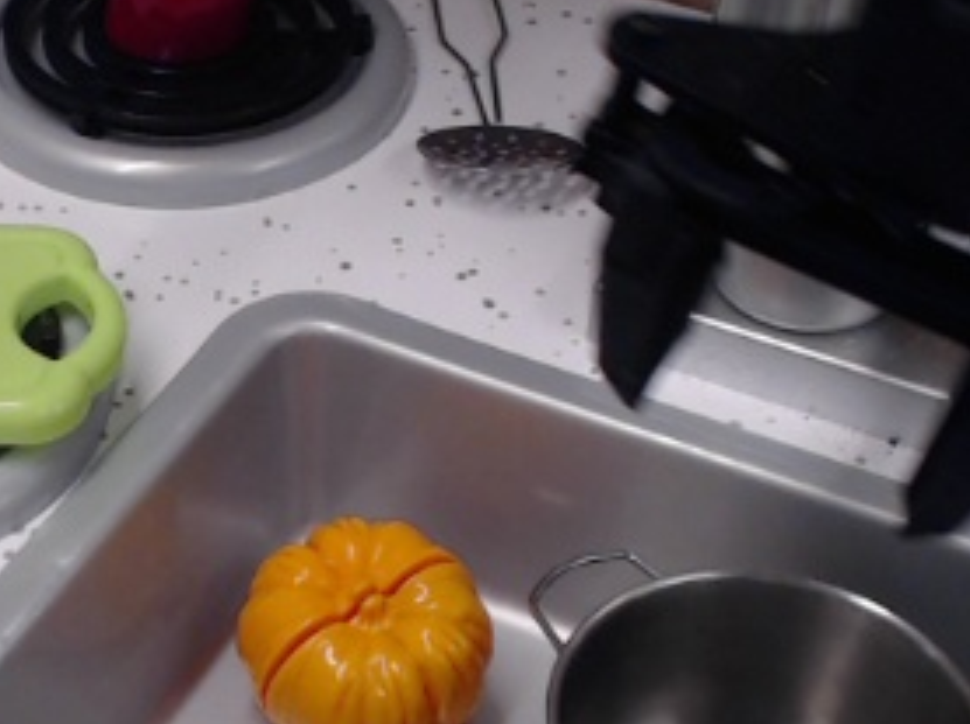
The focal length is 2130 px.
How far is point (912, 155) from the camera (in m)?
0.317
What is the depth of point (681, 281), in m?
0.364
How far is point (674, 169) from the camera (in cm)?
34.3
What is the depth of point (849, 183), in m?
0.324
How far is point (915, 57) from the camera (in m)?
0.305
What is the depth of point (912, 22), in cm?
30.1
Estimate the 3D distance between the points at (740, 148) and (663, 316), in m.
0.031
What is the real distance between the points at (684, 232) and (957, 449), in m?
0.057
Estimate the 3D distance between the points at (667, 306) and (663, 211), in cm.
2.3
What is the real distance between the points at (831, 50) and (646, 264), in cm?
4.4
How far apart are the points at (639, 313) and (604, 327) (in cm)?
0.9
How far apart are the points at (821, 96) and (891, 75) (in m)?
0.026
